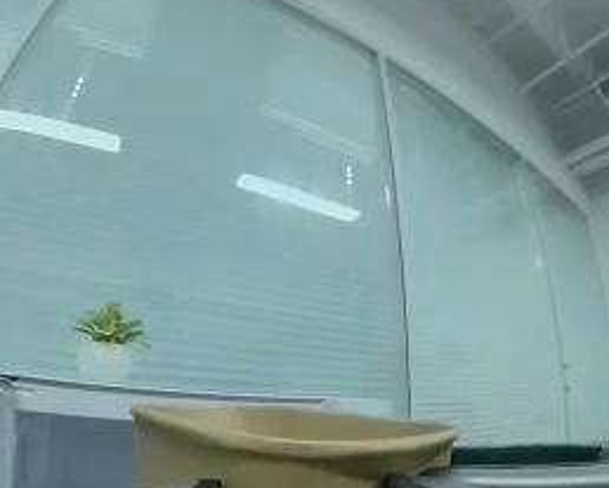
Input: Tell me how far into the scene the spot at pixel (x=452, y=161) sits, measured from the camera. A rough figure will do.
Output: 1.4 m
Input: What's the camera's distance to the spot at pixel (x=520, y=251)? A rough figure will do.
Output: 1.5 m
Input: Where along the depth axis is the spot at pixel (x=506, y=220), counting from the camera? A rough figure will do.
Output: 1.5 m
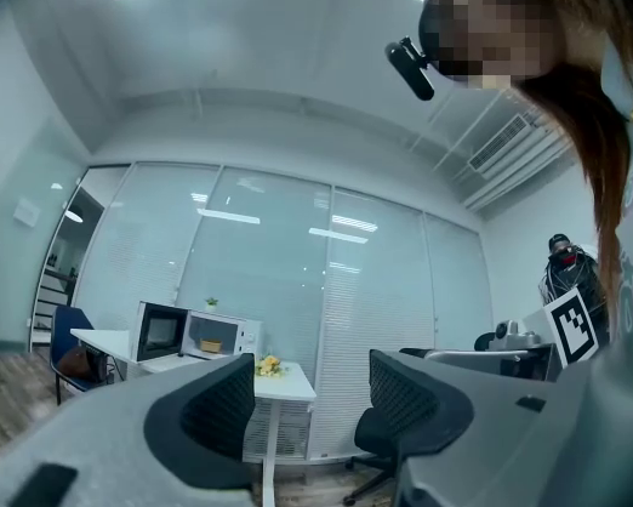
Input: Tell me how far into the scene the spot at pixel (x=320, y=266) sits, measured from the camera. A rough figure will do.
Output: 1.4 m
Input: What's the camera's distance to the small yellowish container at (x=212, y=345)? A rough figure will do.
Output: 0.8 m
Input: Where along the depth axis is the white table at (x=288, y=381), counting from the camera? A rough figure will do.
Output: 0.7 m
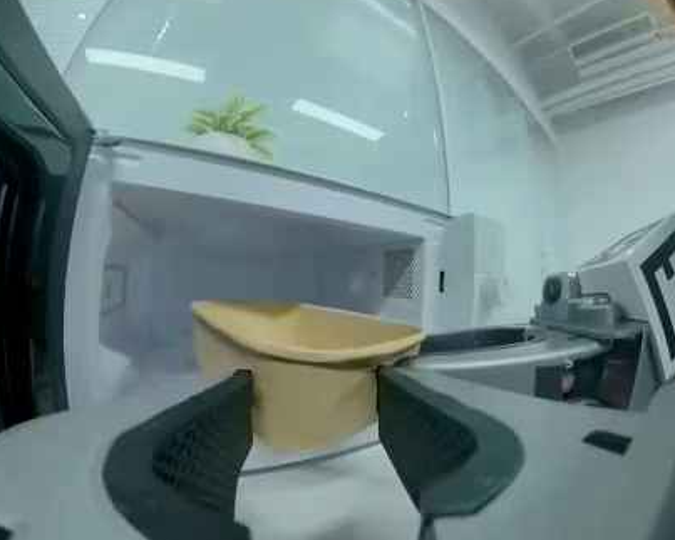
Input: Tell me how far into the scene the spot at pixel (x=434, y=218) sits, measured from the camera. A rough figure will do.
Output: 0.3 m
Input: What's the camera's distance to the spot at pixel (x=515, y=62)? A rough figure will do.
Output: 1.6 m
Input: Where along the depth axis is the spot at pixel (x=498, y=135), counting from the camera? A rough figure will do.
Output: 1.1 m
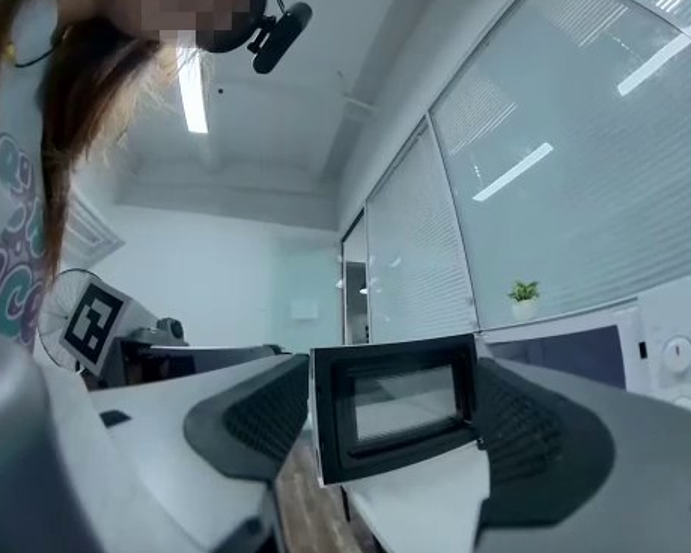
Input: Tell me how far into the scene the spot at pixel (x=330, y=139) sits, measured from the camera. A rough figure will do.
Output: 2.4 m
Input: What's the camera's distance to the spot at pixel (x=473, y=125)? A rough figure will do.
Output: 0.8 m
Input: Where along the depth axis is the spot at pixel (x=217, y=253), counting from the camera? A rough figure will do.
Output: 2.5 m
